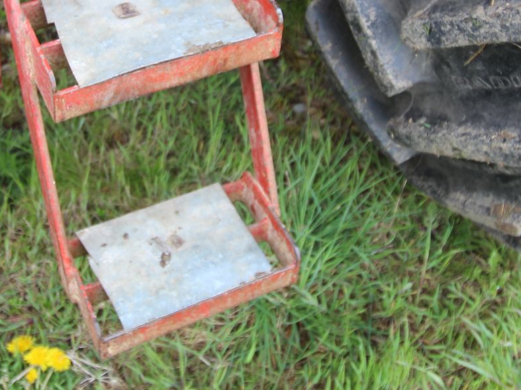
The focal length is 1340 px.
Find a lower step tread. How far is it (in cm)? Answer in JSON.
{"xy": [174, 255], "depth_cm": 191.4}
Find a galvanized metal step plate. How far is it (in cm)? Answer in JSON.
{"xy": [143, 19], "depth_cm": 184.1}
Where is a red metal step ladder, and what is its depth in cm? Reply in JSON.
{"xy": [151, 59], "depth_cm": 176.3}
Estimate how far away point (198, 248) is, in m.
1.92
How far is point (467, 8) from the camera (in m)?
1.84
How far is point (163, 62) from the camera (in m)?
1.75
